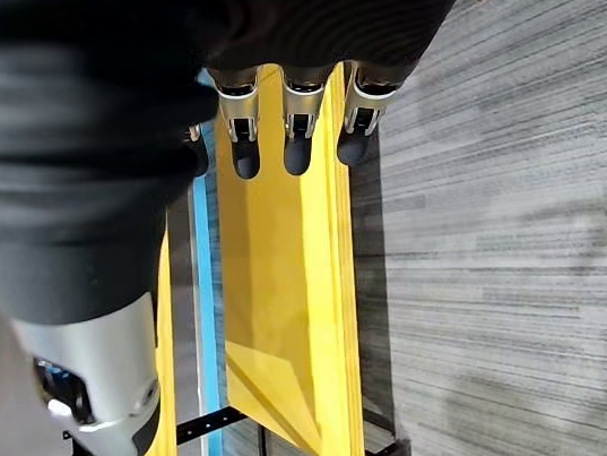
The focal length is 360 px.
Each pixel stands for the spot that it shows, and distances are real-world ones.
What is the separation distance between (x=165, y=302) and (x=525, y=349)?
56.3 cm

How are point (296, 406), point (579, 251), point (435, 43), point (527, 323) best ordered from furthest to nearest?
point (296, 406) → point (435, 43) → point (527, 323) → point (579, 251)

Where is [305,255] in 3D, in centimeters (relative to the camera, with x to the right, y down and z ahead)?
(0.3, 5.2, 67.8)

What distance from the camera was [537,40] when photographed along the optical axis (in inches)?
22.08

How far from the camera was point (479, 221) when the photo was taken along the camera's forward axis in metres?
0.634

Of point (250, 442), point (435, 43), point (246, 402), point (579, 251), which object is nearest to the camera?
point (579, 251)

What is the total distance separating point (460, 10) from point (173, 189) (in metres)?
0.745

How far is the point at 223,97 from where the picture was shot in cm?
14.0

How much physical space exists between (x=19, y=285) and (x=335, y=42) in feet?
0.269

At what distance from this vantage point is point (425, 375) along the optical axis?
28.29 inches

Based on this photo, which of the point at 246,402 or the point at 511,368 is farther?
the point at 246,402

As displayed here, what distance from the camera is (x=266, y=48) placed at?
0.277 ft

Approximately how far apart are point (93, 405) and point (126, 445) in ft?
0.054

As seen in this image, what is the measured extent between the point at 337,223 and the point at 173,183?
566 mm

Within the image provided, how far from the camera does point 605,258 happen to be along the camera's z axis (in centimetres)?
51.9

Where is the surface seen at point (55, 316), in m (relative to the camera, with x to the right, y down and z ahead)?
(-0.044, 0.016, 0.059)

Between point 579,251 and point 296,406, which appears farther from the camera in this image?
point 296,406

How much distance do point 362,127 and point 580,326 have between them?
0.574 m

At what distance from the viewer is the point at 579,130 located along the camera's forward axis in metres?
0.532

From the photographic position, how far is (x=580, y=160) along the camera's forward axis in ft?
1.748

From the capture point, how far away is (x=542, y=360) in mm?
578

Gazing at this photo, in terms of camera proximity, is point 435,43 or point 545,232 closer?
point 545,232

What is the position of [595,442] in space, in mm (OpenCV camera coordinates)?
(421, 311, 530)
